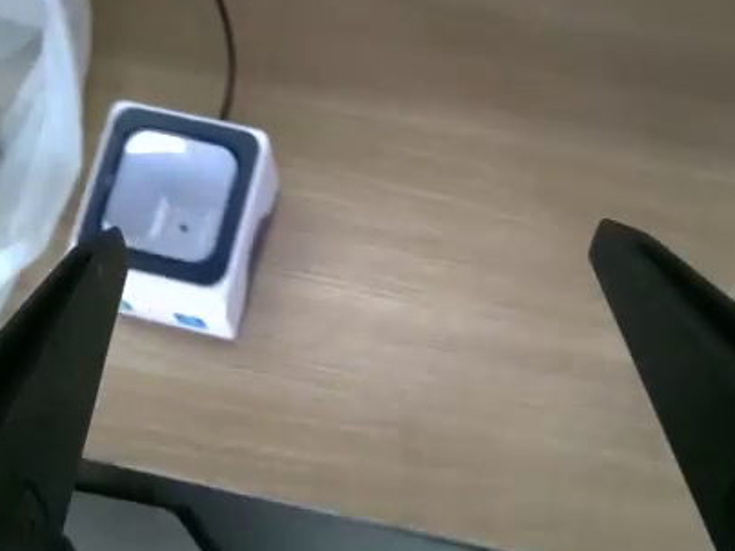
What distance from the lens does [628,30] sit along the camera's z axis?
1.497 ft

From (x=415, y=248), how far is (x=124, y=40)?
25.5 cm

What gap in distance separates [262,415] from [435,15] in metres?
0.312

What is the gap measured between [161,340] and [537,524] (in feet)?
0.789

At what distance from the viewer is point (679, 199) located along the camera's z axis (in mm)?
416

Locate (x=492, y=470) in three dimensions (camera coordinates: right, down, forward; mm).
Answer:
(71, 111, 350)

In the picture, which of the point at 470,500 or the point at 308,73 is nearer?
the point at 470,500

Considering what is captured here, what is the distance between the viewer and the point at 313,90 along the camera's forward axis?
1.360 ft

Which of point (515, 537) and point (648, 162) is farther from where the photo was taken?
point (648, 162)

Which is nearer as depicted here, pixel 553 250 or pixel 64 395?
pixel 64 395

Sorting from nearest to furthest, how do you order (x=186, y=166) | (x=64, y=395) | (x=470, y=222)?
(x=64, y=395) < (x=186, y=166) < (x=470, y=222)

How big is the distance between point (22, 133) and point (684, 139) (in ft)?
1.462

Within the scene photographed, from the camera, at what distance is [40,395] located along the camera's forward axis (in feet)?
0.257

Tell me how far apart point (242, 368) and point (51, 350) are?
274 millimetres

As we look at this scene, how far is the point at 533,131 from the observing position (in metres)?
0.421

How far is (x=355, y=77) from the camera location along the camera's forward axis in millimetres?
422

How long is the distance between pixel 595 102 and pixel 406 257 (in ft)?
0.592

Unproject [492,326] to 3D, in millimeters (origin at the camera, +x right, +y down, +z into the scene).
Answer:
(75, 31, 375)

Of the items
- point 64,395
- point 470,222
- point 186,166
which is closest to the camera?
point 64,395

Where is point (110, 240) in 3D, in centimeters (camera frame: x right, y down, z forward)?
(-4.8, -0.6, 10.7)

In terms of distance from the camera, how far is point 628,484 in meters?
0.356

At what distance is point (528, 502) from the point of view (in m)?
0.347

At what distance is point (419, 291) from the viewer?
0.377m
